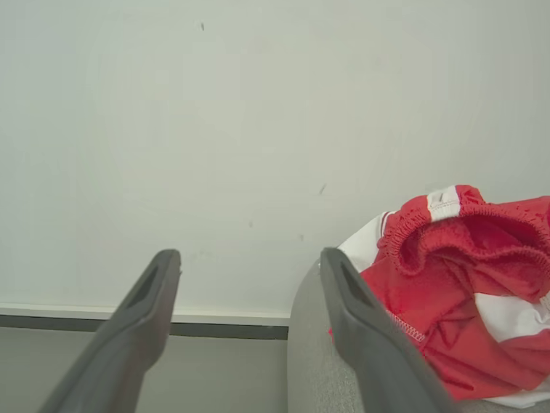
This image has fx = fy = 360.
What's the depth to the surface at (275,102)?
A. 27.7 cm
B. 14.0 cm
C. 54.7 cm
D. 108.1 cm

C

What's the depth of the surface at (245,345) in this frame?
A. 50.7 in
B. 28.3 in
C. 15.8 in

B

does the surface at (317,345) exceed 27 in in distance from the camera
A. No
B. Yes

A

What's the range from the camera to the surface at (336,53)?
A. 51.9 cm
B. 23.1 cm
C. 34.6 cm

A

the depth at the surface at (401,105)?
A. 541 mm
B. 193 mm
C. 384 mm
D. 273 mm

A

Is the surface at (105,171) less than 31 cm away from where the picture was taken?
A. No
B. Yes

A

